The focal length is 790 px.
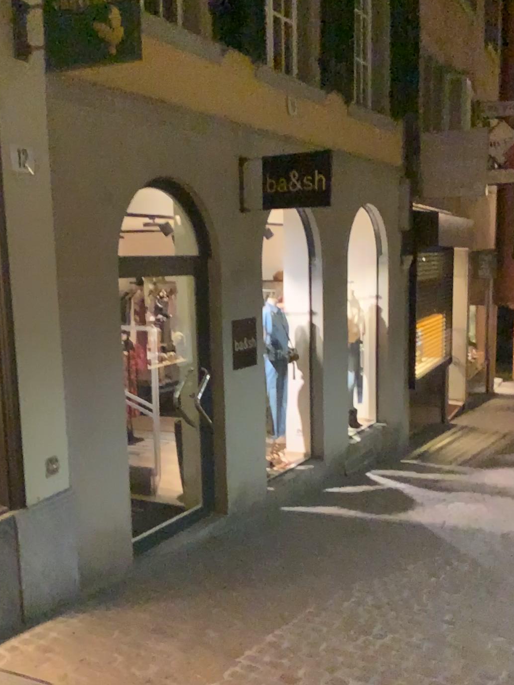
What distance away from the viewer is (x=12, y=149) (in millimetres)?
4145

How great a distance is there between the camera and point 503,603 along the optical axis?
4.63 meters

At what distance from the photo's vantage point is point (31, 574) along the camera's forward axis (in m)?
4.26

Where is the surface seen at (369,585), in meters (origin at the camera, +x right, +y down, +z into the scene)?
(0.70, 1.51, 4.87)

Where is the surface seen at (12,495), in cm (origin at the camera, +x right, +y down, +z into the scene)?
(-133, 83, 423)

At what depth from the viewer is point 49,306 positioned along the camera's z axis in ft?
14.4

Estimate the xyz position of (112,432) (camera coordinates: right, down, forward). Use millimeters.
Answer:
(-896, 560, 4876)

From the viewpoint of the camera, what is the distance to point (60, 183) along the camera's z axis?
14.9ft

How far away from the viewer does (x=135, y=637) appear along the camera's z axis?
13.2 ft

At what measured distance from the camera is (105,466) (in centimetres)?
484

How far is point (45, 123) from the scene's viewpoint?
4379mm

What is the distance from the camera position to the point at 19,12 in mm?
4130
